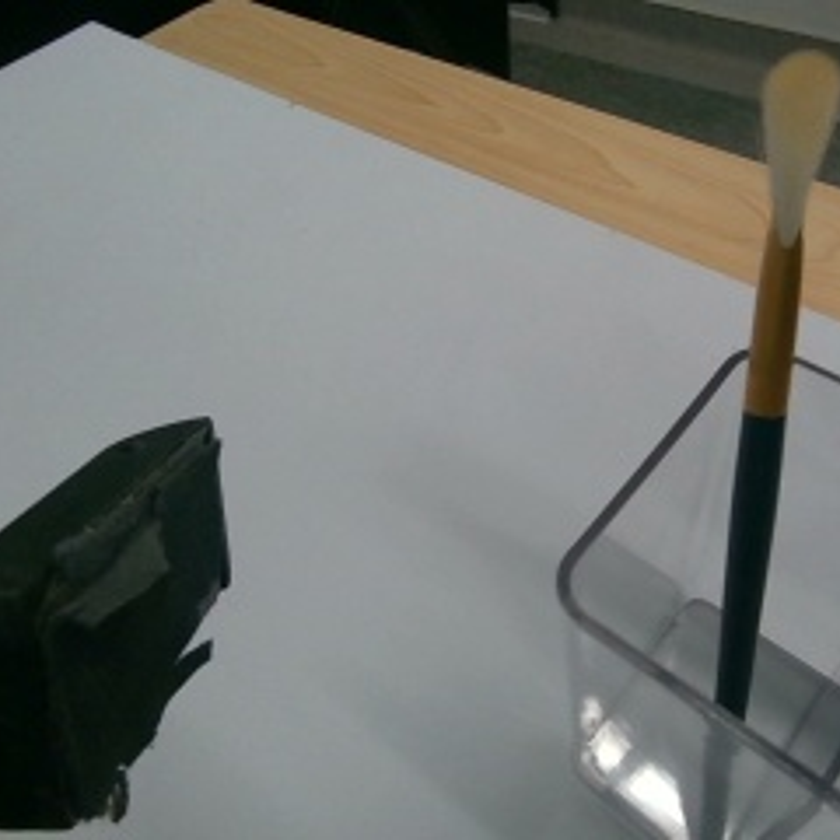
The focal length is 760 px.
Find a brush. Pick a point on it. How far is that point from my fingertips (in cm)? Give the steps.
Where the fingertips would meet: pixel (548, 463), depth: about 11.2 cm
Brush: pixel (806, 78), depth: about 10.8 cm
Forward = object depth - fingertip depth = 10.8 - 11.2 = -0.4 cm
Right of the fingertips: about 3.7 cm
Down from the fingertips: about -5.5 cm
Distance = sqrt(forward^2 + right^2 + down^2) = sqrt((-0.4)^2 + 3.7^2 + (-5.5)^2) = 6.6 cm
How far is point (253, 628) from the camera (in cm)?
22.2
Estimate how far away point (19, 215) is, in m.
0.364
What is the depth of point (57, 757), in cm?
6.1
